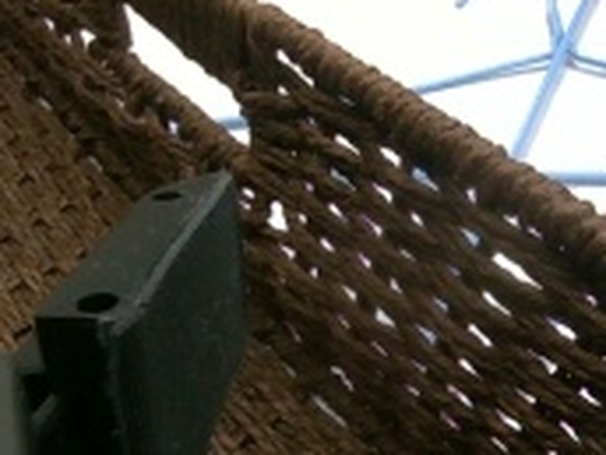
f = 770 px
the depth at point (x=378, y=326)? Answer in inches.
Around 7.7in.
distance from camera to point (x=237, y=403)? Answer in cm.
Approximately 23.9cm.
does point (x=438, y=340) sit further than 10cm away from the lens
Yes
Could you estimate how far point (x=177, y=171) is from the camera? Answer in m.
Point (x=177, y=171) sits about 0.265m away.
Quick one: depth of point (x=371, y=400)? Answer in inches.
Roughly 8.7in from the viewpoint.
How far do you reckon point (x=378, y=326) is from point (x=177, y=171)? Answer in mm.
Around 102mm.
